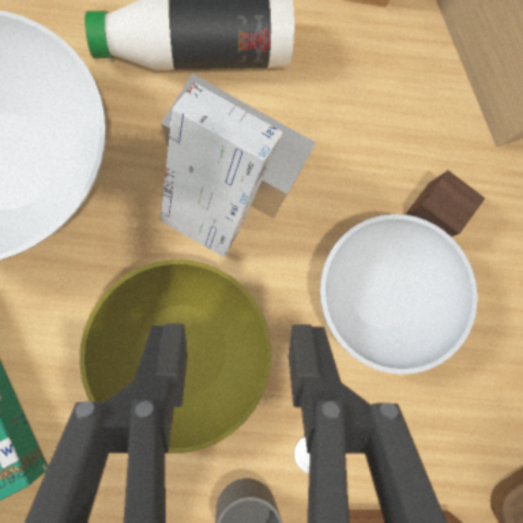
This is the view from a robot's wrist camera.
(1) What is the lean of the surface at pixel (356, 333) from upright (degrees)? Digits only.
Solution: 51
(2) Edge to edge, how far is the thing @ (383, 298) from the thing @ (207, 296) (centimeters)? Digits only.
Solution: 3.7
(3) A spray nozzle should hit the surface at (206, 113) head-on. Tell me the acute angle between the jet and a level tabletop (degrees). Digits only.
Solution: 70
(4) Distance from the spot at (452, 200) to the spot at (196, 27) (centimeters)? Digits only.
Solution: 20.4
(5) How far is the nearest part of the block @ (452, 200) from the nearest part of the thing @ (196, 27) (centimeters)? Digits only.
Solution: 13.1
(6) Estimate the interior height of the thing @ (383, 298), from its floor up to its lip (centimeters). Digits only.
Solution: 3.0
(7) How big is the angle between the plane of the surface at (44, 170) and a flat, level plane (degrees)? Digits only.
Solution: 0
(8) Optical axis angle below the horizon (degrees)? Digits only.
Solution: 81
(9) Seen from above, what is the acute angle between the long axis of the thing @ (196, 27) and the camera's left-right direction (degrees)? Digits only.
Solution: 3
